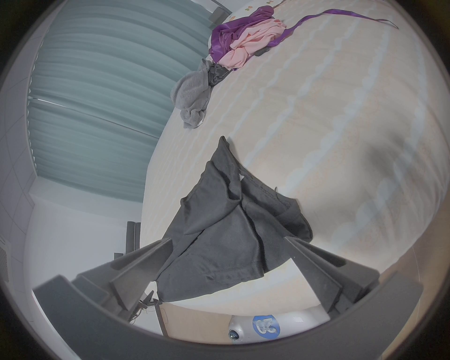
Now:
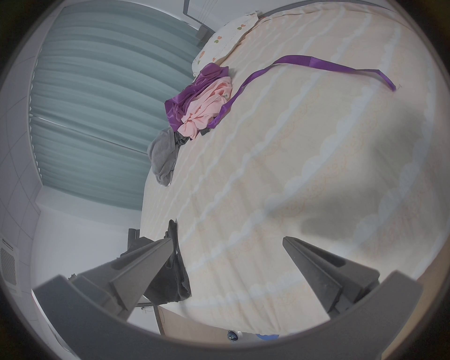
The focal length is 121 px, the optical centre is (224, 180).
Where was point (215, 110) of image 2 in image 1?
[279, 31]
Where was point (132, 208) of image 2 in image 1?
[132, 200]
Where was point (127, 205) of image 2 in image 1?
[127, 196]
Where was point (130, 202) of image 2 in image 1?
[130, 193]
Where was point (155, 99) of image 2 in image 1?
[165, 76]
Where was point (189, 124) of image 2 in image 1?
[239, 50]
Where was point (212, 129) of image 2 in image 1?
[274, 47]
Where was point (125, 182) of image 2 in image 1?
[126, 169]
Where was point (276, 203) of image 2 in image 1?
out of view
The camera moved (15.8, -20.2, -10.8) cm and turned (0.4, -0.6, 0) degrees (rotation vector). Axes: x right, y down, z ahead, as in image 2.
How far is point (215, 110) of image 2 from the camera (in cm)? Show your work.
In image 1: (279, 31)
Lens distortion: too large to triangulate
Depth by eye ≈ 26.9 cm
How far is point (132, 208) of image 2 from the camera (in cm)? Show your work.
In image 1: (132, 200)
Lens distortion: too large to triangulate
Depth by eye ≈ 233.2 cm
